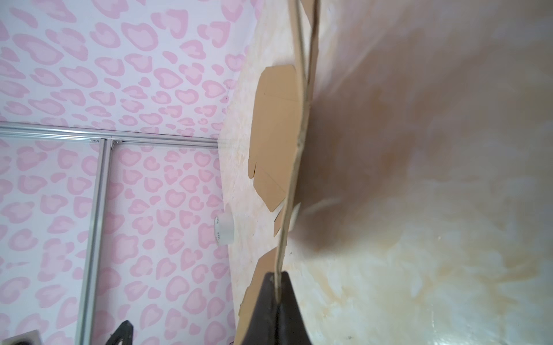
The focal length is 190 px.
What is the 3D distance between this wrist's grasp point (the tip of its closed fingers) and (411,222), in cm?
13.5

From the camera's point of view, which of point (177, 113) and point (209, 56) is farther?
point (177, 113)

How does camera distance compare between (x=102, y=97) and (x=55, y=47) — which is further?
(x=102, y=97)

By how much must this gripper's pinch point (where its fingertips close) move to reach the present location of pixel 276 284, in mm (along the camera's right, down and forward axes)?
(2, -6, -12)

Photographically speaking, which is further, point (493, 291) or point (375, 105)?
point (375, 105)

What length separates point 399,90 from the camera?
6.68 inches

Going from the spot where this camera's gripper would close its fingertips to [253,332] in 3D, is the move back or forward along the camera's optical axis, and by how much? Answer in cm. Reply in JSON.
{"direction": "back", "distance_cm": 3.3}

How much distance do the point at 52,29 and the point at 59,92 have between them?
19.9 cm

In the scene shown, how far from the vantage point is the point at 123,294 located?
0.597 m

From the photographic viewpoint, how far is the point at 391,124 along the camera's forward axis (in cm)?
17.6

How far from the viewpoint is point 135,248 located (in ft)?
2.131

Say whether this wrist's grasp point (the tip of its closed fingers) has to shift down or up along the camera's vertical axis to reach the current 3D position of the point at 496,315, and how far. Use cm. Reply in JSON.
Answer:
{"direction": "down", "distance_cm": 3.2}

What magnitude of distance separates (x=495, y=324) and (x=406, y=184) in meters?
0.095

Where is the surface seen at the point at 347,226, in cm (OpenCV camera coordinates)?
(8.3, 5.7, 22.2)

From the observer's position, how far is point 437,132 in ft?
0.480

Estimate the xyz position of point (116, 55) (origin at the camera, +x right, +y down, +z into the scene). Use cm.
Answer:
(-40.2, -28.1, 49.1)

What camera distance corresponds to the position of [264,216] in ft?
1.374

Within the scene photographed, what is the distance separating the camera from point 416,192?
159 mm

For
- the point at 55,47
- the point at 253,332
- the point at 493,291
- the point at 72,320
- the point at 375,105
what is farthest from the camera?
the point at 72,320

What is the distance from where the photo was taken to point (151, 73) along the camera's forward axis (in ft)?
1.804

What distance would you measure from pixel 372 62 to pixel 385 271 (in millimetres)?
190

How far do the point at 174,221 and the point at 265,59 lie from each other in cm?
62.1

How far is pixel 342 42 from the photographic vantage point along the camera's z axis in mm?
227

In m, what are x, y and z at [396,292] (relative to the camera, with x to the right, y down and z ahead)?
(0.109, 0.100, 0.174)

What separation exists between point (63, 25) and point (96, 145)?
40.0 cm

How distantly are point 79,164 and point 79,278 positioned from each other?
0.347 m

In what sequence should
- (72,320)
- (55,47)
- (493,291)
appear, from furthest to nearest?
1. (72,320)
2. (55,47)
3. (493,291)
